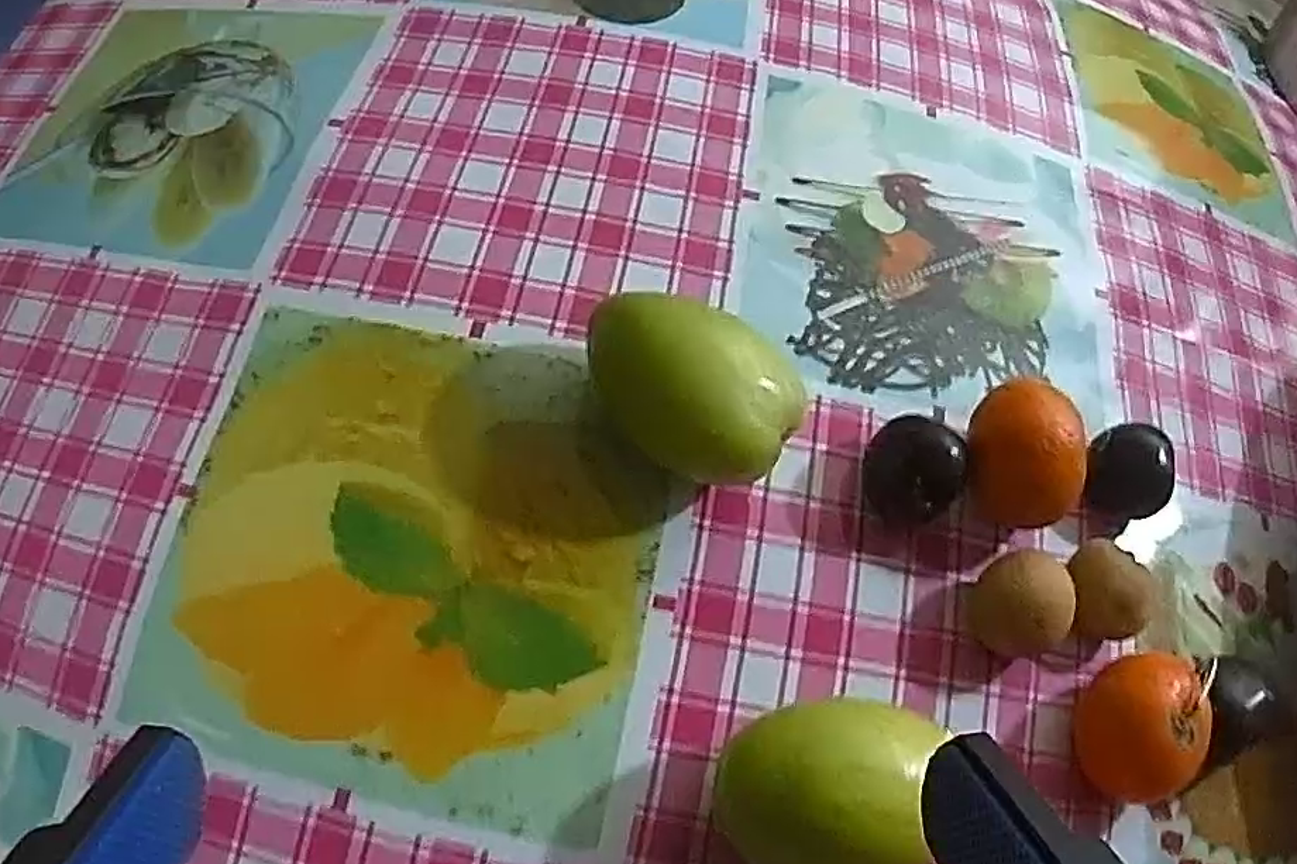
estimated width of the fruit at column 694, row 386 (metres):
0.05
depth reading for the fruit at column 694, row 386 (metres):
0.18
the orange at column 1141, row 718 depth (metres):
0.16
